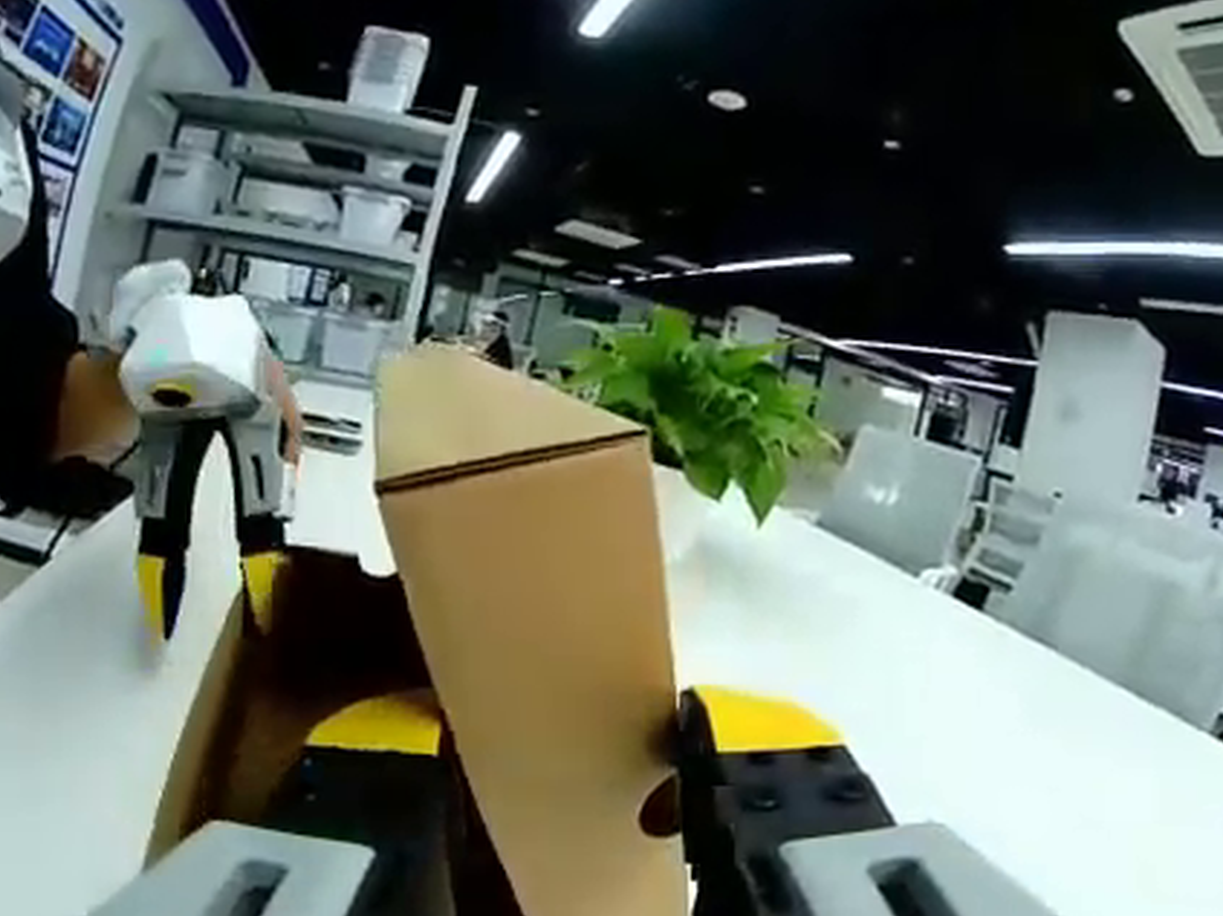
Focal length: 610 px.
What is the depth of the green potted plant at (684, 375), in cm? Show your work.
Real size: about 27.5 cm
Edges: (624, 326), (790, 461)
Size in the image = sqrt((790 - 624)^2 + (461 - 326)^2) = 214 px
Depth = focal length * real size / size in the image = 610 * 27.5 / 214 = 78.4 cm
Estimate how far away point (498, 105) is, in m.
3.714
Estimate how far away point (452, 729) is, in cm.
8.9
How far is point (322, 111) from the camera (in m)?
2.216
